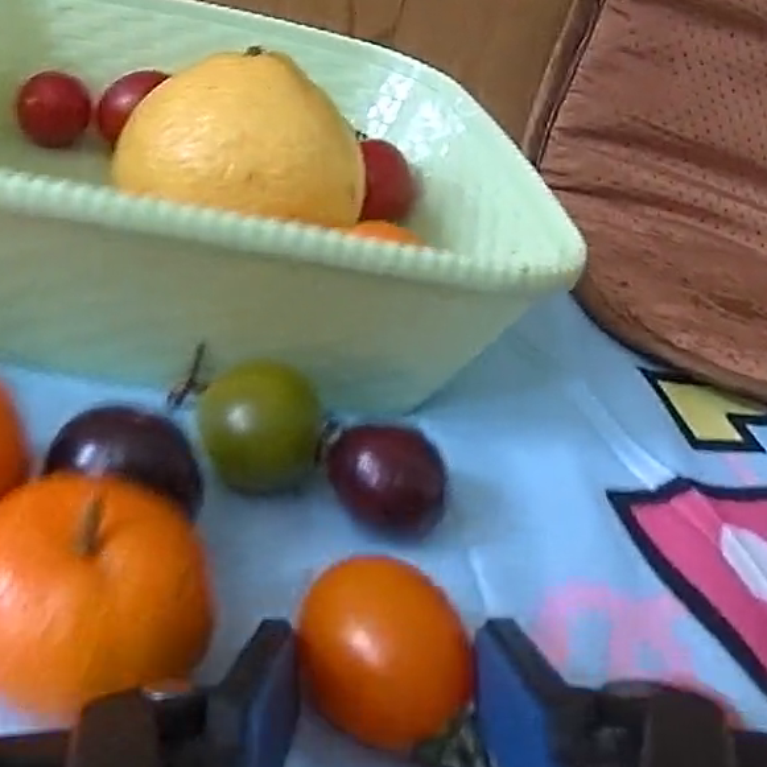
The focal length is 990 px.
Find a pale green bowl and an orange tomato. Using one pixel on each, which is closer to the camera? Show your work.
Pale green bowl: pixel (139, 288), depth: about 18.9 cm
Orange tomato: pixel (384, 650), depth: about 14.4 cm
Comparison: 14.4 < 18.9
Closer: orange tomato
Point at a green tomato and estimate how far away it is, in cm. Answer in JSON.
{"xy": [260, 427], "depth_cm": 19.2}
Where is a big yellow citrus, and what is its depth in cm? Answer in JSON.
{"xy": [242, 141], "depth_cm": 22.2}
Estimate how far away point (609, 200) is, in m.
0.401
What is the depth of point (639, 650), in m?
0.202
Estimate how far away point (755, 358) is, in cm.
31.3
